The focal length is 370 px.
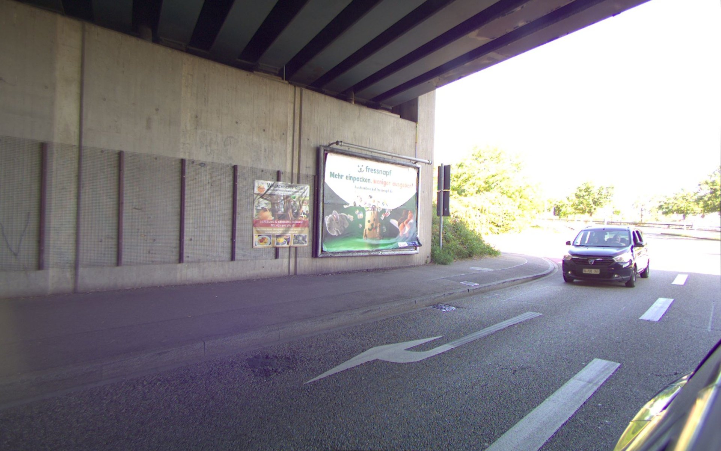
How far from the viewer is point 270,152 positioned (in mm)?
8622

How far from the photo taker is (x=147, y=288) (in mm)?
6824

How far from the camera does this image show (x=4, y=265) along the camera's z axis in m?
5.75

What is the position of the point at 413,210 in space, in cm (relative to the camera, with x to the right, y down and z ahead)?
(182, -32, 1168)

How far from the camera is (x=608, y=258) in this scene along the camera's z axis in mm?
9919

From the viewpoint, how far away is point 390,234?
36.2ft

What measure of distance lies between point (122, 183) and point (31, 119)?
5.01 ft

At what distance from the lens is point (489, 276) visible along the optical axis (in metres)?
10.1

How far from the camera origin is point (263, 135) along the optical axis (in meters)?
8.51

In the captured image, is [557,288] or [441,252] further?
[441,252]

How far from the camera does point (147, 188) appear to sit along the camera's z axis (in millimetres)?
6983

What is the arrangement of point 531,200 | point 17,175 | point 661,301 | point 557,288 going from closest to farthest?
point 17,175 < point 661,301 < point 557,288 < point 531,200

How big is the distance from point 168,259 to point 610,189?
56587mm

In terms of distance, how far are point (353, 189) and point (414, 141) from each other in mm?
3016

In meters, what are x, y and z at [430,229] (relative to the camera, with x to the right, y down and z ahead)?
(3.09, 0.31, 15.28)

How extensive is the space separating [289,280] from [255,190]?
2.10 meters

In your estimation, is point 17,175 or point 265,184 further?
point 265,184

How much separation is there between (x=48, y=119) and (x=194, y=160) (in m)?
2.33

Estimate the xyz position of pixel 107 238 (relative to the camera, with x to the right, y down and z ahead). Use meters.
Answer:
(-4.40, 0.30, 6.62)

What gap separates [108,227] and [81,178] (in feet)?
2.95

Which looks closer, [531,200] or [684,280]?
[684,280]

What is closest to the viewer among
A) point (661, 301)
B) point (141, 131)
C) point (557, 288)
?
point (141, 131)

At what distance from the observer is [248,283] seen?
25.5ft
